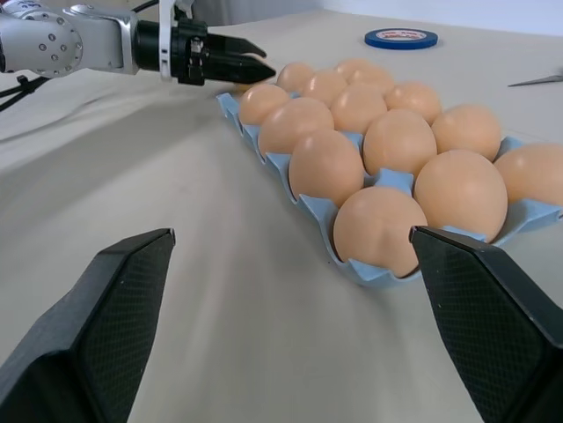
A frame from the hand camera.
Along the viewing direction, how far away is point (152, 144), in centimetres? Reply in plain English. Somewhere near 31.2 centimeters.
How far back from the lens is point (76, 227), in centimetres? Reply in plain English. Roughly 22.5 centimeters.
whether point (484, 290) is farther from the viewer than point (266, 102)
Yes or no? No
